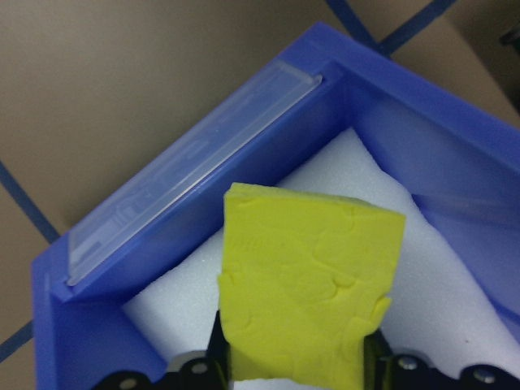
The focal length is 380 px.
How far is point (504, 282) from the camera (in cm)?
18.0
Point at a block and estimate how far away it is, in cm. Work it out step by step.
Position in the image: (305, 288)
Opposite edges: (218, 279), (390, 300)
Size in the image = √((390 - 218)² + (300 - 279)²) = 173 px
Actual size ≈ 5.5 cm
Distance from the camera = focal length · actual size / size in the image = 380 · 5.5 / 173 = 12.1 cm
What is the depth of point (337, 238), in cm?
11.7
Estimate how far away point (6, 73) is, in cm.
24.2
